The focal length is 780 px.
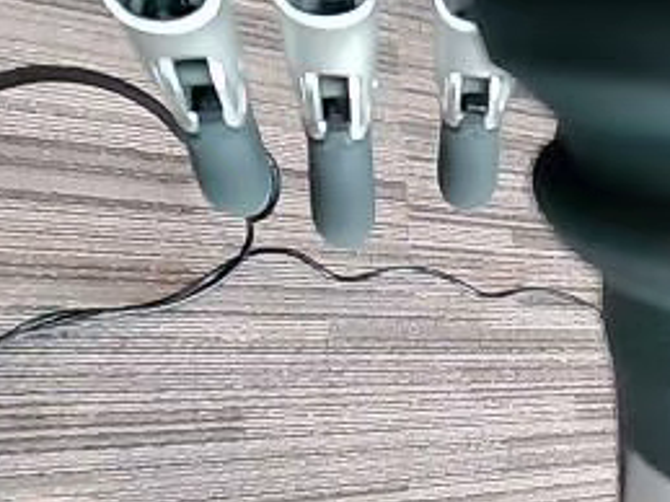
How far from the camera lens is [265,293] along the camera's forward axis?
2.090ft

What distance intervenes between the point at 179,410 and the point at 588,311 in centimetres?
40.0

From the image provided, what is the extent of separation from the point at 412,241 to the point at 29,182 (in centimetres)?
29.2

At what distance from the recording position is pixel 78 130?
24.24 inches

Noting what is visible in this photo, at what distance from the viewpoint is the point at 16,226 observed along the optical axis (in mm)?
586

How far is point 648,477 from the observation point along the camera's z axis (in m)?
0.069

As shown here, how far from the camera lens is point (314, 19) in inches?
5.78

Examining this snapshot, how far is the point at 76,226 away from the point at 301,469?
24.0 cm

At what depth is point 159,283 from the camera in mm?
610

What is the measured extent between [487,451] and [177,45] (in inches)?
23.43

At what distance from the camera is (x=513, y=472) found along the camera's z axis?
2.228 ft

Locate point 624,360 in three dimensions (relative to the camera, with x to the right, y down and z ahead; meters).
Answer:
(0.026, 0.010, 0.068)

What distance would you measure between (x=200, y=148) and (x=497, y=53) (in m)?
0.108

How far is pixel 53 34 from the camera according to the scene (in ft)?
2.043

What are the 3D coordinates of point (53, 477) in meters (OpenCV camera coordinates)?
(-0.190, 0.156, 0.558)

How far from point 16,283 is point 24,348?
1.73 inches

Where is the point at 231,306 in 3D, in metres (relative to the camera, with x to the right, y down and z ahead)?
(-0.078, 0.044, 0.626)

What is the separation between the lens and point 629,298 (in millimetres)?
63
